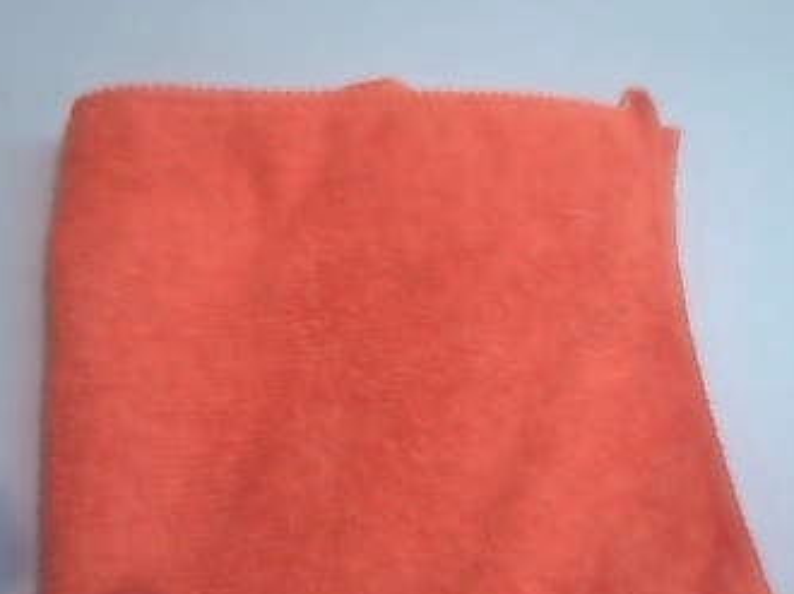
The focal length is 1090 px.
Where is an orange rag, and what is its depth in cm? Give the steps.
Pixel: (371, 357)
Endpoints: (47, 436), (693, 353)
Size in the image = √((693 − 47)² + (436 − 353)²) = 651 px
Physical size ≈ 14.8 cm
Distance = focal length × physical size ÷ size in the image = 1090 × 14.8 ÷ 651 = 24.8 cm
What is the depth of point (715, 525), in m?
0.239
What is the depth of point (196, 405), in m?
0.241
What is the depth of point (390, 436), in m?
0.241
